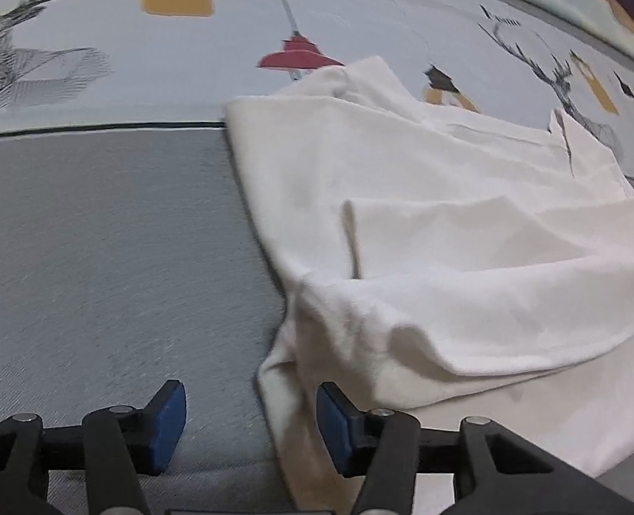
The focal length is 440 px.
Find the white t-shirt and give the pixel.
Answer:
(472, 257)

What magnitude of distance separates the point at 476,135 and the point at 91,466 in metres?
0.36

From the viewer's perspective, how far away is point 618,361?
303mm

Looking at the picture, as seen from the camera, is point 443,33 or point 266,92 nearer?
point 266,92

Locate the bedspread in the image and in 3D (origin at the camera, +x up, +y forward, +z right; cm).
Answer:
(31,275), at (-0.8, 19.1, -14.6)

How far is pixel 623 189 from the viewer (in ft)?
1.38

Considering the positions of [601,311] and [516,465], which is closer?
[516,465]

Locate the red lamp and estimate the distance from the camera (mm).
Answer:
[298, 51], 333 mm

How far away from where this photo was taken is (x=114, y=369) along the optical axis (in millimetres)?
188

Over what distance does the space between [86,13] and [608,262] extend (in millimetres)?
465

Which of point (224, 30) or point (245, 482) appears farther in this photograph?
point (224, 30)

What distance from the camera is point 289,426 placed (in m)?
0.20

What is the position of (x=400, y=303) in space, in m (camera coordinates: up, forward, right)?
(-0.021, 0.204, 0.039)

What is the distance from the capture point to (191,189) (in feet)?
0.80

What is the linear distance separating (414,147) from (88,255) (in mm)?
224

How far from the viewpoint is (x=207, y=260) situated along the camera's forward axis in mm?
229

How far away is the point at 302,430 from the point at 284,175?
144 millimetres

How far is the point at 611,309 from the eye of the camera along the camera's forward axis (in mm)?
293

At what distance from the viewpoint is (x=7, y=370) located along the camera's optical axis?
0.17 meters

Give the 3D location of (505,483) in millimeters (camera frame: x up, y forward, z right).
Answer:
(-39, 66, 35)
